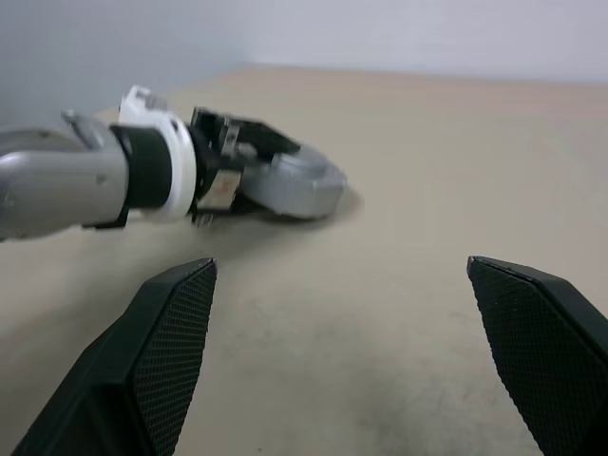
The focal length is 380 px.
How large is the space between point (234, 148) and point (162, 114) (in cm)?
4.5

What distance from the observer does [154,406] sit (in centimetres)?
6.4

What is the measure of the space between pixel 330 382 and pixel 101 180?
14.0 centimetres

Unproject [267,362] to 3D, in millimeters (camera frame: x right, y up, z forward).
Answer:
(-15, -63, 178)

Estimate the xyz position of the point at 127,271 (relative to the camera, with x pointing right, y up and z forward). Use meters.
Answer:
(-0.115, -0.028, 0.249)

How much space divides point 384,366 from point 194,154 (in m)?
0.149

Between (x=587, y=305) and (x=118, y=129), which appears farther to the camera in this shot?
(x=118, y=129)

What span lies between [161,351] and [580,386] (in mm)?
72

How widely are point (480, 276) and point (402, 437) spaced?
8.6 cm

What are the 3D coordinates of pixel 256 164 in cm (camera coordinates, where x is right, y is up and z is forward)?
(-2.9, 4.2, 24.8)

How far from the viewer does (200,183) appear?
21.7 cm

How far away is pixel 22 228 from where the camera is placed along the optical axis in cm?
15.9

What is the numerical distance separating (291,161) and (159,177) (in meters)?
0.087

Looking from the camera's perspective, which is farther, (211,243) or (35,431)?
(211,243)

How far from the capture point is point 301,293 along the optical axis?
0.216 meters

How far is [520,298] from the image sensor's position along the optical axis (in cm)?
7.9

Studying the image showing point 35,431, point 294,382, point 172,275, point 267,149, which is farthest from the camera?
point 267,149

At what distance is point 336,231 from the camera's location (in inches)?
10.45

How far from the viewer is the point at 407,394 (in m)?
0.160

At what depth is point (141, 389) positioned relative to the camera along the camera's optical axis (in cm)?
5.9

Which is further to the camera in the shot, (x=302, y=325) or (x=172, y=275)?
(x=302, y=325)

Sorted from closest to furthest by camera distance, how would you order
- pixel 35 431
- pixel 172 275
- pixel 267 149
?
1. pixel 35 431
2. pixel 172 275
3. pixel 267 149

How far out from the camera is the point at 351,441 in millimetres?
146
